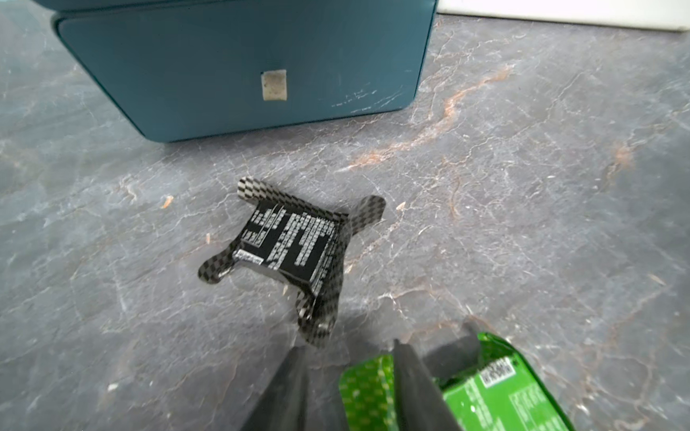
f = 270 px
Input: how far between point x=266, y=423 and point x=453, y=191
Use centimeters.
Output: Close to 14.2cm.
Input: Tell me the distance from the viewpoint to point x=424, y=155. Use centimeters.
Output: Somewhere near 17.5cm.
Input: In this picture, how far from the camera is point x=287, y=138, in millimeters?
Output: That's 185mm.
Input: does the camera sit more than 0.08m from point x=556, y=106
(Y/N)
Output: Y
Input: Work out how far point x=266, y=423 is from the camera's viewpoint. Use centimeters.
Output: The depth is 6.3cm.
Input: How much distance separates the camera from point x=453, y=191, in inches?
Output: About 6.3in.
